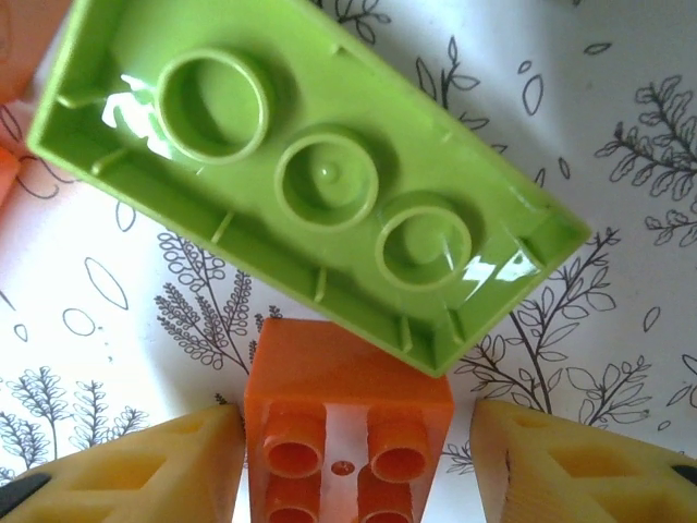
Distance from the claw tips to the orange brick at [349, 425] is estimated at 3 centimeters.
